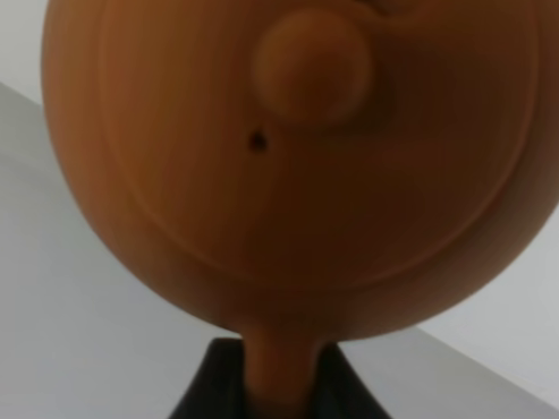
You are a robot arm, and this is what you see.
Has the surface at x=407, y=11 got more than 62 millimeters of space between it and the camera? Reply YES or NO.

YES.

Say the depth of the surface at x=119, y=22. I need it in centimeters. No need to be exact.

Looks like 10 centimeters.

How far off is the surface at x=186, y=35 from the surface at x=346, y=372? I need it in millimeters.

I'd say 55 millimeters.

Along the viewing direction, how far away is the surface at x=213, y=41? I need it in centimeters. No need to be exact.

Roughly 9 centimeters.

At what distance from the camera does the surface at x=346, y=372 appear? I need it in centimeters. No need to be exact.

Estimated at 11 centimeters.

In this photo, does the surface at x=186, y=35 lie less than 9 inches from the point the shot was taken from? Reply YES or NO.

YES.

